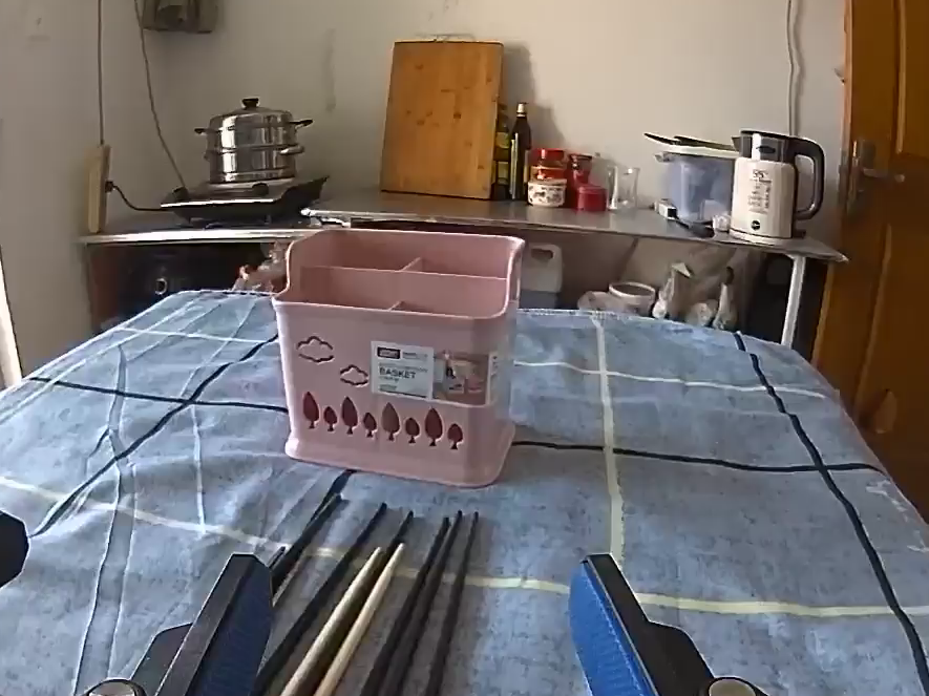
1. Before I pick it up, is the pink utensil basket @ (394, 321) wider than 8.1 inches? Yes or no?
no
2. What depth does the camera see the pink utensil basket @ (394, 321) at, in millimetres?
369
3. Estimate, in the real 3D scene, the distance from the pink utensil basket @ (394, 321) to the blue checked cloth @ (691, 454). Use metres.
0.226
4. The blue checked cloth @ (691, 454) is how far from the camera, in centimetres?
42.2
